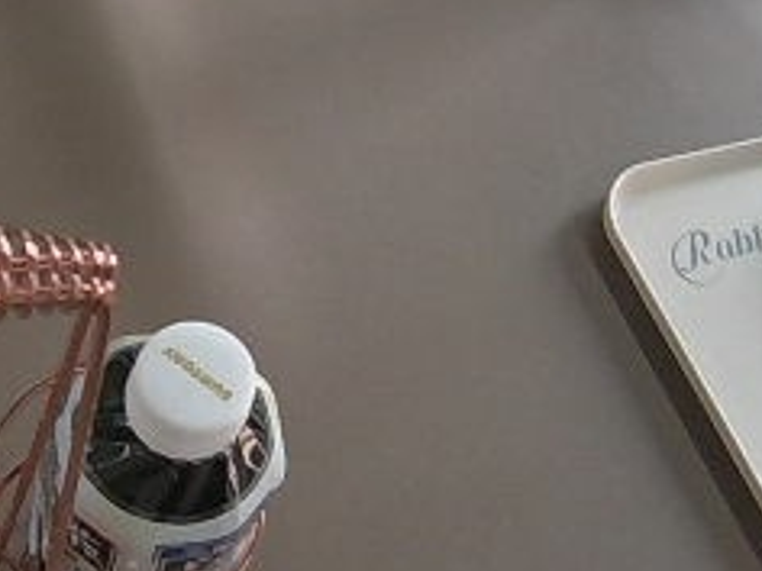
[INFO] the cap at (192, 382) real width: 2.9 centimetres
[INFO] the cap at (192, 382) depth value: 35.8 centimetres
